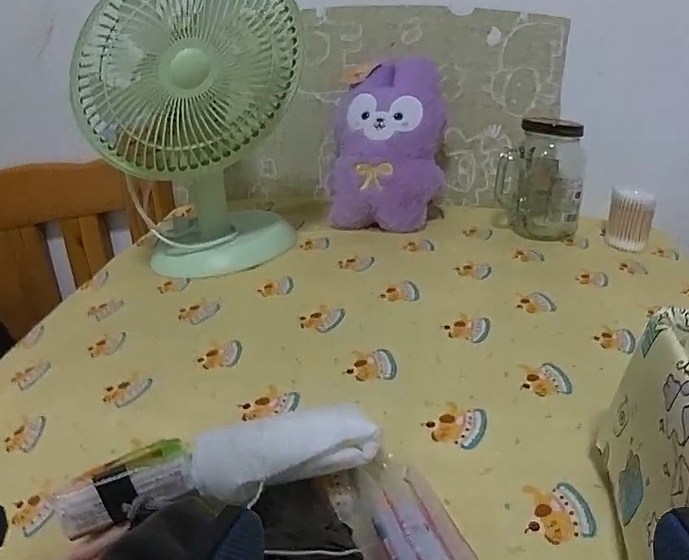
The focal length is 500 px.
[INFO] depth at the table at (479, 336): 36.8 cm.
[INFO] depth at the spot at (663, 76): 54.2 cm.
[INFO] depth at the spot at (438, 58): 61.1 cm.
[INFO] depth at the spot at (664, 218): 61.6 cm.
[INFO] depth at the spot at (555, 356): 33.6 cm.
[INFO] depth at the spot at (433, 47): 60.7 cm.
